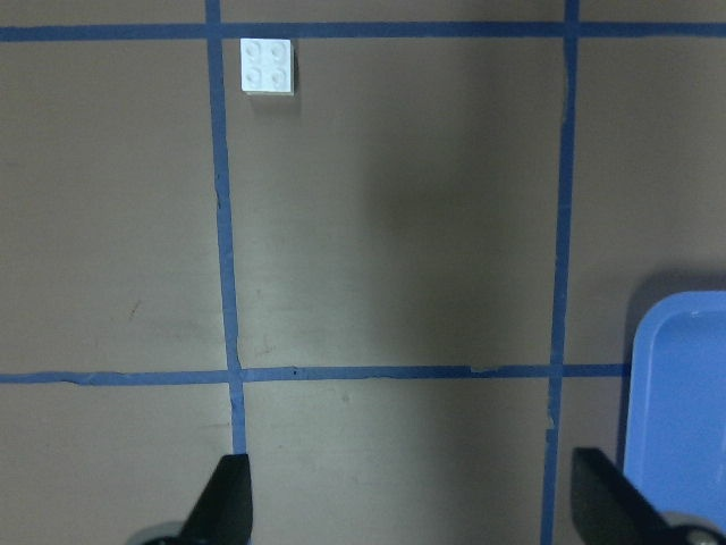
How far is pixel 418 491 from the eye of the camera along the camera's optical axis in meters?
0.42

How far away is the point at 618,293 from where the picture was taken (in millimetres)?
389

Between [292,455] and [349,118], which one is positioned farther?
[292,455]

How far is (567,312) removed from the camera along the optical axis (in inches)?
15.40

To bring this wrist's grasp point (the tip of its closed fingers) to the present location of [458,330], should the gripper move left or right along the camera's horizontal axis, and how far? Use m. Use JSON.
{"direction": "right", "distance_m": 0.057}

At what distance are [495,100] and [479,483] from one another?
0.951ft

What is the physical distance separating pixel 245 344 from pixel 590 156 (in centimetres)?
28.4

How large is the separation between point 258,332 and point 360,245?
0.328 feet

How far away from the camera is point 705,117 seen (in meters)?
0.37

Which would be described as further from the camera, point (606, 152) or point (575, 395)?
point (575, 395)

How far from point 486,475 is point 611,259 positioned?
7.54 inches

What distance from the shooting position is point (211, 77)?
1.180 ft

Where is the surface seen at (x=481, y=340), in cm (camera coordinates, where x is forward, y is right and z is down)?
(39.5, 8.7, 4.9)

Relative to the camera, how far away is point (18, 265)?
38.1cm

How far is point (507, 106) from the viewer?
0.36m

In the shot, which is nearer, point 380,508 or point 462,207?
point 462,207

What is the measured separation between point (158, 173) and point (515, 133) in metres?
0.25

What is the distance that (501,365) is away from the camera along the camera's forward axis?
1.307 feet

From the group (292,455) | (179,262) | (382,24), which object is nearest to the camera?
(382,24)

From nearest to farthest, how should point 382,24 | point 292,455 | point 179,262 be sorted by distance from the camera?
point 382,24
point 179,262
point 292,455

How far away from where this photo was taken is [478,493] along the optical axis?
16.42 inches

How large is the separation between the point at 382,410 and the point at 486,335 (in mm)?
97

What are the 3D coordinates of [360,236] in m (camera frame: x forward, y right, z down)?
(0.380, -0.004, -0.027)

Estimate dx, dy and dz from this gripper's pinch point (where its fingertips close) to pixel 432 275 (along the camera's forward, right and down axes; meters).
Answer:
(0.225, 0.037, -0.057)

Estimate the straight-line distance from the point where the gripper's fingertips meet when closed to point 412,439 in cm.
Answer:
25.9

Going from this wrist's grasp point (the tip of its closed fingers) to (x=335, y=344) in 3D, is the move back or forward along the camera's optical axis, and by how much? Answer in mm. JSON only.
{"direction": "forward", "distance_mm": 234}

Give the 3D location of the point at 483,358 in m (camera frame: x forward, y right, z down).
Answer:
(0.397, 0.089, 0.063)
